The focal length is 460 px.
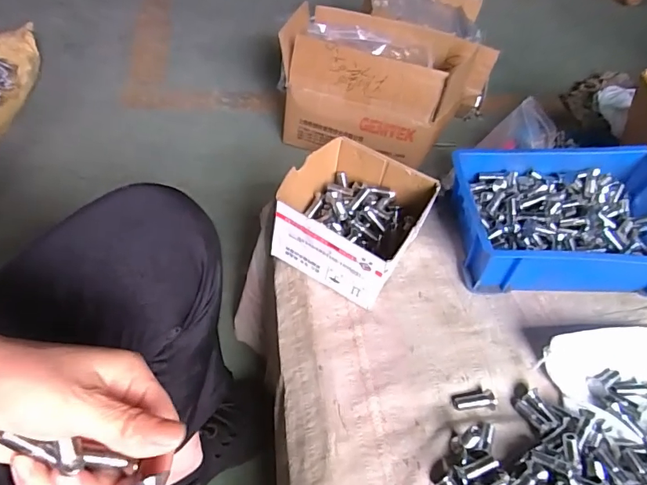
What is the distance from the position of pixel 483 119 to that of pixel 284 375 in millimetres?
1231

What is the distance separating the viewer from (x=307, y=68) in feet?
3.42

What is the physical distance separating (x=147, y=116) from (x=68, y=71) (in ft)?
0.99

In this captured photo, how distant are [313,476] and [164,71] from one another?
132.0 centimetres

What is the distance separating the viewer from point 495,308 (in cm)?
51.3

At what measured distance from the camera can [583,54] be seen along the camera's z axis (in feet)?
5.82

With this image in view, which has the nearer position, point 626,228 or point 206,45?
point 626,228

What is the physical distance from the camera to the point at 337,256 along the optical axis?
0.46 meters

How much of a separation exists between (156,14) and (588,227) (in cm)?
168.2

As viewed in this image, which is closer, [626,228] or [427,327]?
[427,327]

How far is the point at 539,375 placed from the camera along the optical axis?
46.2 cm

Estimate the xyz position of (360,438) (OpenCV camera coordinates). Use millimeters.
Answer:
(32, 170, 398)

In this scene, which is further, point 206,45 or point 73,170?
point 206,45

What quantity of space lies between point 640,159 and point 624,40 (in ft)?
5.31

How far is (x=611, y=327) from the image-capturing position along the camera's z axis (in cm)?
48.7

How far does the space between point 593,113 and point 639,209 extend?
1055mm

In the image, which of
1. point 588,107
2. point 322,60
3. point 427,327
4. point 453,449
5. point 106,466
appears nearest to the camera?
point 106,466

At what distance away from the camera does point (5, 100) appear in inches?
45.32

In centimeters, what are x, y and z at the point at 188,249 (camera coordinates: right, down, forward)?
(-11.2, 0.6, 38.3)

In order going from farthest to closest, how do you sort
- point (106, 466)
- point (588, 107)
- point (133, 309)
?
1. point (588, 107)
2. point (133, 309)
3. point (106, 466)

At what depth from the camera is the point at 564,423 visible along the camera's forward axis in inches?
16.70

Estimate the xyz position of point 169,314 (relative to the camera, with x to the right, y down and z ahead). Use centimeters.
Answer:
(-12.7, 5.9, 38.1)

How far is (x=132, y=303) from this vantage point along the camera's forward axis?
0.36m
